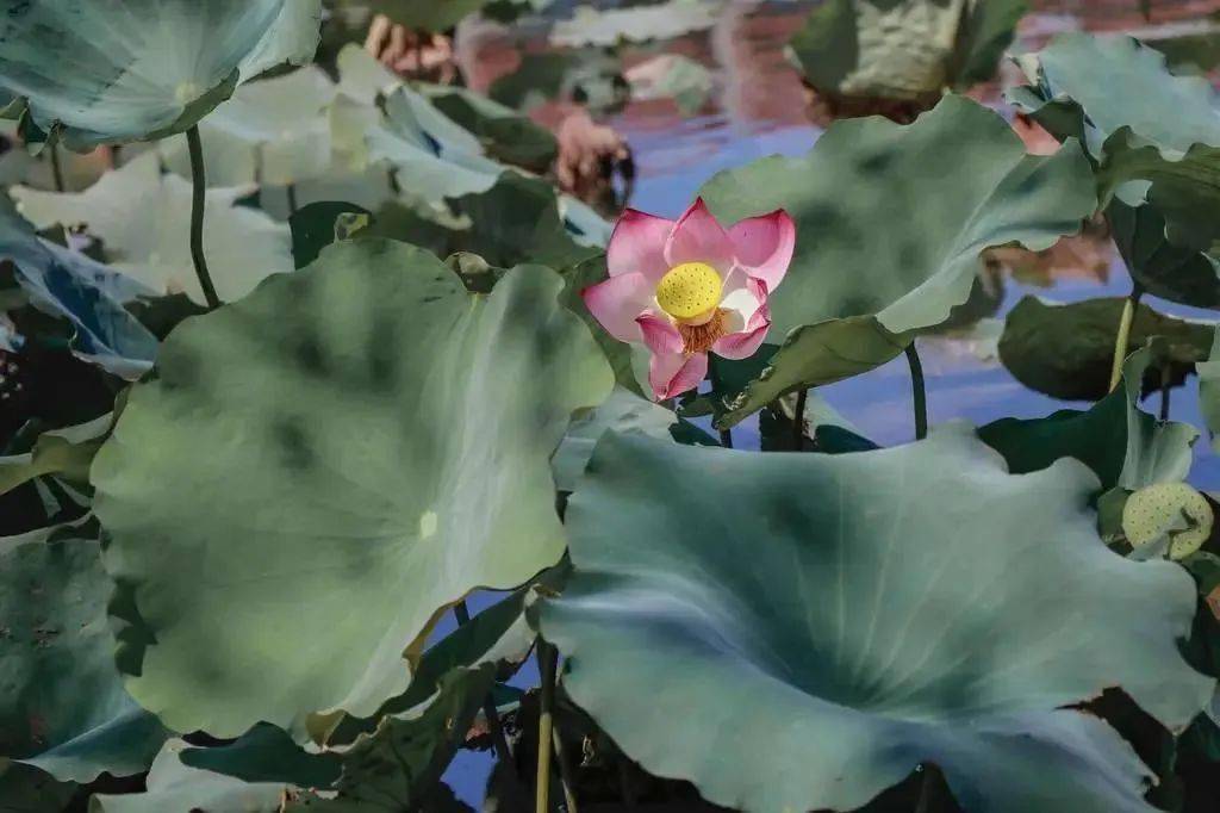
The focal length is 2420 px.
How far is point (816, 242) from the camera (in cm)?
244.7
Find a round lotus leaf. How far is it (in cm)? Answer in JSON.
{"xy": [335, 481], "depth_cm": 213.6}
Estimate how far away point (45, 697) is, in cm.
232.6
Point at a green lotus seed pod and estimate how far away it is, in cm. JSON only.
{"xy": [1168, 517], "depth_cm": 208.3}
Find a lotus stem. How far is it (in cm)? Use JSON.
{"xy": [199, 215], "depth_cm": 261.1}
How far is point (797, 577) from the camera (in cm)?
196.8
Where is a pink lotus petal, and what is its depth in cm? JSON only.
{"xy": [765, 246], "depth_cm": 220.8}
